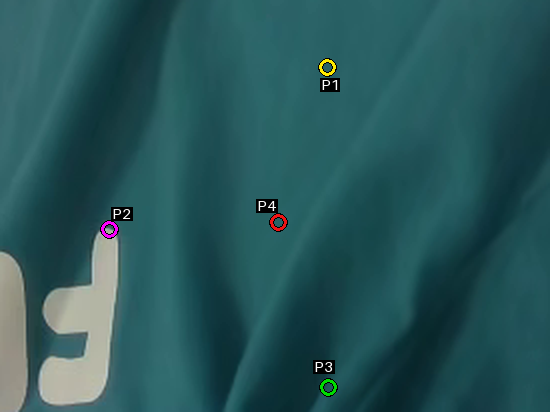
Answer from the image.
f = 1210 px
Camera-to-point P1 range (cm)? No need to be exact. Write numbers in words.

twenty-eight centimetres

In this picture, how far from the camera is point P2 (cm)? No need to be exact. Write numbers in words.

thirty-two centimetres

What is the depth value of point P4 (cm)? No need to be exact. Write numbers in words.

twenty-eight centimetres

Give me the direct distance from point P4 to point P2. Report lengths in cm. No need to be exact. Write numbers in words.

six centimetres

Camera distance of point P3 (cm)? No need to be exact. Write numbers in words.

twenty-five centimetres

